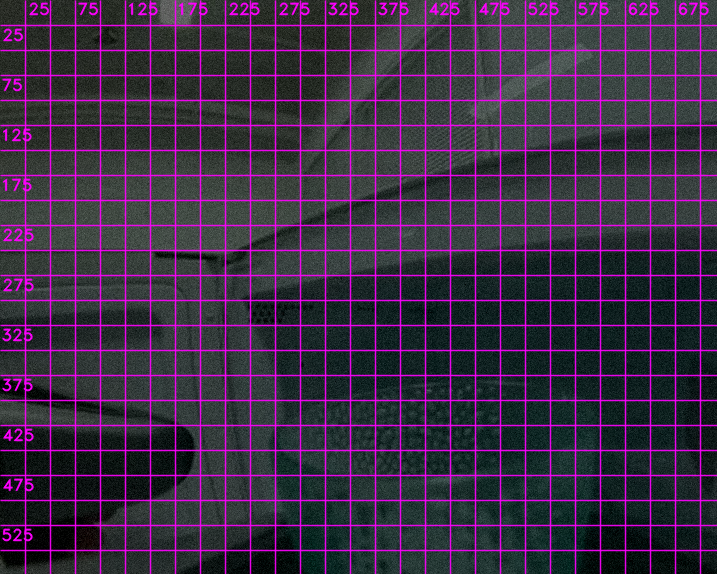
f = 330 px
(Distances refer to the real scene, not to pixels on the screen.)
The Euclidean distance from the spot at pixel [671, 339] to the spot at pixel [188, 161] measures 3.51 meters.
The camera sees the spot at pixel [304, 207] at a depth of 3.10 meters.
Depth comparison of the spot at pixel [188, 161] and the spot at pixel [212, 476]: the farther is the spot at pixel [188, 161].
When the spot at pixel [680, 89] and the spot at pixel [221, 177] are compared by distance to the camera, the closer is the spot at pixel [680, 89].
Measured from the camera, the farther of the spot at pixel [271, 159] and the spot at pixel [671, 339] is the spot at pixel [271, 159].
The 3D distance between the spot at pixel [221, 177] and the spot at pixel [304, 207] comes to 0.81 meters.
